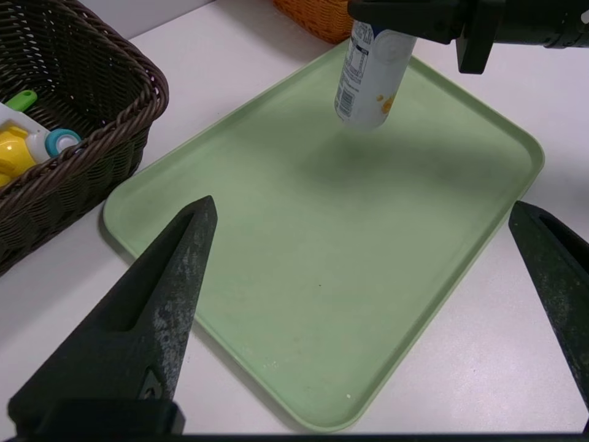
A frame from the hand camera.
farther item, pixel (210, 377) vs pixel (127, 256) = pixel (127, 256)
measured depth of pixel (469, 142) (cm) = 41.9
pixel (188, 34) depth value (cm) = 47.7
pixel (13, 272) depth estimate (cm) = 32.6
